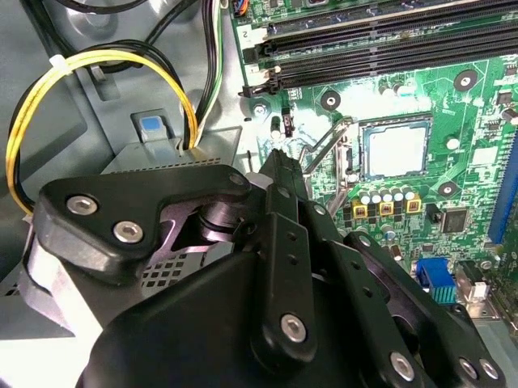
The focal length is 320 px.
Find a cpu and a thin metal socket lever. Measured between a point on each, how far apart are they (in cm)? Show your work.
Cpu: at (396, 152), depth ≈ 20.1 cm
Thin metal socket lever: at (324, 150), depth ≈ 21.0 cm
Gap in the image plane ≈ 4.4 cm
Depth gap = 21.0 - 20.1 = 0.9 cm
Total distance = √(gap in the image plane² + depth gap²) = √(4.4² + 0.9²) = 4.5 cm
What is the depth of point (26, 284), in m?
0.079
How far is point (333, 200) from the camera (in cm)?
23.1
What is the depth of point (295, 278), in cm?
7.7
